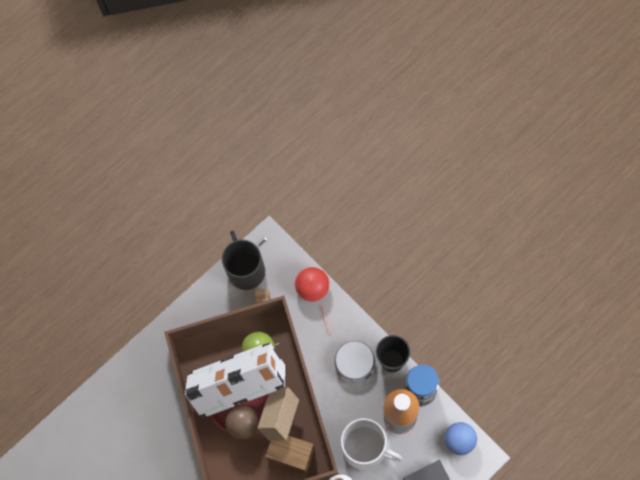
<question>Okay, the jar seen at (422, 384) versus the point at (323, 114): which one's closer to the camera?</question>
<answer>the jar seen at (422, 384)</answer>
<question>Quick one: depth of the ball seen at (242, 422)?</question>
<answer>2.43 m</answer>
<question>What's the depth of the point at (301, 415) in this frame?</question>
<answer>2.52 m</answer>
<question>What's the camera's distance to the box seen at (278, 414)?</question>
<answer>2.40 m</answer>
